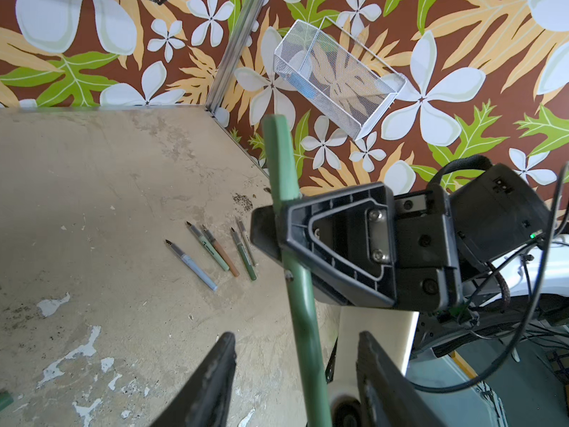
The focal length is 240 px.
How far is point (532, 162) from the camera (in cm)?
50.8
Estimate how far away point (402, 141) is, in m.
0.609
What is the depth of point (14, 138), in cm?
38.9
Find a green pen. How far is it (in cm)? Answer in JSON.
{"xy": [206, 243], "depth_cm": 47.1}
